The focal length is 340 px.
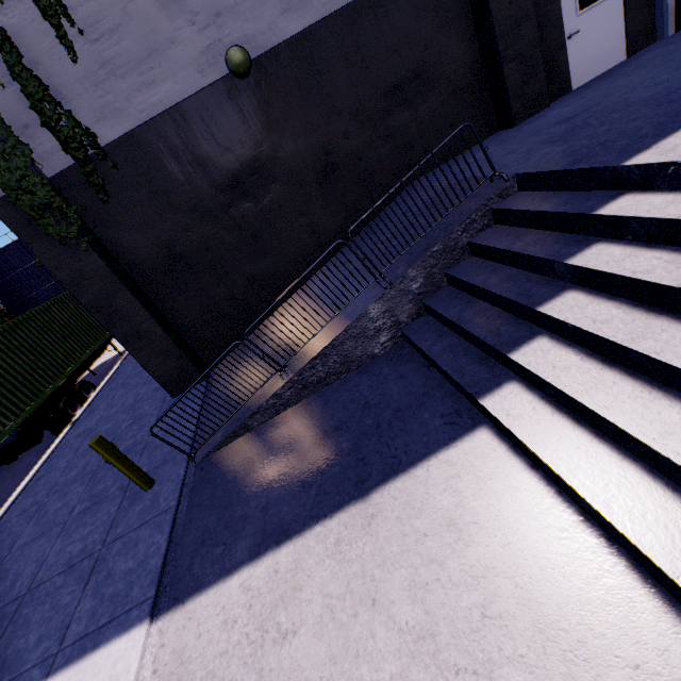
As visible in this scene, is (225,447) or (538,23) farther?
(538,23)

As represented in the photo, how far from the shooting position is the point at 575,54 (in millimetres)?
7602

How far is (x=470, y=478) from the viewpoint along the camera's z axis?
10.5ft

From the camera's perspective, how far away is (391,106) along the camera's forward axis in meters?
7.37

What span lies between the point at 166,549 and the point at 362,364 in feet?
11.9

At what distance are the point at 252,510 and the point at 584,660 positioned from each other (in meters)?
3.34

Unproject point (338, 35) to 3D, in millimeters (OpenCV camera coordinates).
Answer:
(-31, -5984, 6684)

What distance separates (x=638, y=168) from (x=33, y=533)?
10.4 meters

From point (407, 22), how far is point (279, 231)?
486 cm

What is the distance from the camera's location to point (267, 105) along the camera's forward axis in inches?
270

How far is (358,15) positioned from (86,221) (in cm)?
675

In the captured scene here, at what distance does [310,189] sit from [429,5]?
4229 mm

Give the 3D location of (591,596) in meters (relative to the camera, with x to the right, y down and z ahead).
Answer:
(1.62, 1.65, 2.20)

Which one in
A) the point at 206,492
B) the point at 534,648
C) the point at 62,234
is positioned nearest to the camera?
the point at 534,648

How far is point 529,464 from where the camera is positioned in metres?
3.06

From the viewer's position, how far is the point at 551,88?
7723mm

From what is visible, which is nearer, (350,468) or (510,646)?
(510,646)

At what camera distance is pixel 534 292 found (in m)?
3.82

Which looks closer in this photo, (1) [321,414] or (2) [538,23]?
(1) [321,414]

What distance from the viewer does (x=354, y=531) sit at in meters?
3.33

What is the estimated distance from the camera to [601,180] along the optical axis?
3.80 m

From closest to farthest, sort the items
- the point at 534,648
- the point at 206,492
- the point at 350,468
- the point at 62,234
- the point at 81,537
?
the point at 534,648 < the point at 350,468 < the point at 206,492 < the point at 81,537 < the point at 62,234

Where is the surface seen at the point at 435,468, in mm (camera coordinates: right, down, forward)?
(969, 1305, 3465)
